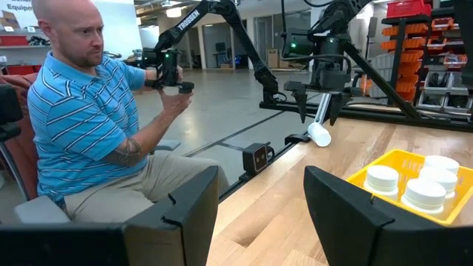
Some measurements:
gripper has to go left to reach the bottle at x=381, y=179?
Answer: no
Give me the depth of the shallow bright-yellow plastic basket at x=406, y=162. Roughly is fine.
Answer: Close to 38 centimeters.
Up or down in the image to point at the bottle at x=381, y=179?
Answer: It's down.
Would the hand remain short of the bottle at x=381, y=179 following a 40 centimeters forward move along its axis?
Answer: no
I need to center on the shallow bright-yellow plastic basket. Shift left or right?
Answer: Hmm, right.
